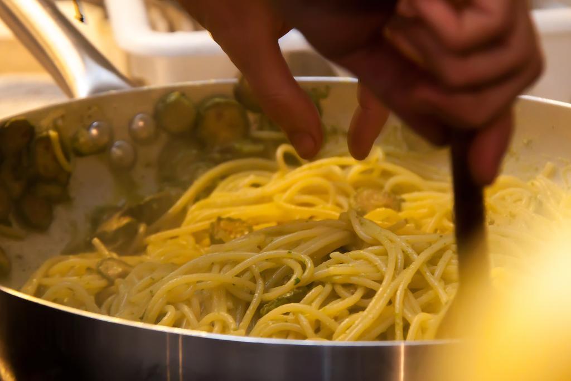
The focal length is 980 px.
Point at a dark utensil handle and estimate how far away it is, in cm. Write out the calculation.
Position in the image: (469, 217)
Edges: (459, 131), (477, 291)
Size in pixels = sqrt((477 - 459)^2 + (291 - 131)^2) = 161 px
Real size: about 8.5 cm
Depth = focal length * real size / size in pixels = 980 * 8.5 / 161 = 51.7 cm
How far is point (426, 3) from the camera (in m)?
0.455
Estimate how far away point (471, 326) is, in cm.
58.3
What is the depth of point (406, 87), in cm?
48.3
